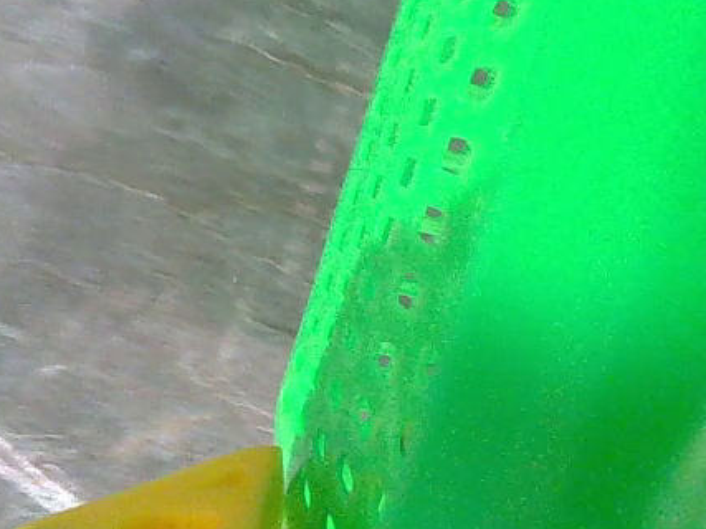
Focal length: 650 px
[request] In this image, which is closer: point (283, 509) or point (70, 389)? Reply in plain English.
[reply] Closer: point (283, 509)
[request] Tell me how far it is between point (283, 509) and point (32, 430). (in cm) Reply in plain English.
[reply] I'd say 11.0 cm.
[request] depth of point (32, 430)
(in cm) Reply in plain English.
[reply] Looks like 16.2 cm.
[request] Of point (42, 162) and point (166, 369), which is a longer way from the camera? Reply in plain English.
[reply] Point (166, 369), it's more distant.
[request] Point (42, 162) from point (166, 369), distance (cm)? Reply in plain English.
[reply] Approximately 6.0 cm.
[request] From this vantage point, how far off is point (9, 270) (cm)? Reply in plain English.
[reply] Maybe 14.9 cm.
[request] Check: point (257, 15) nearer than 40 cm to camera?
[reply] Yes
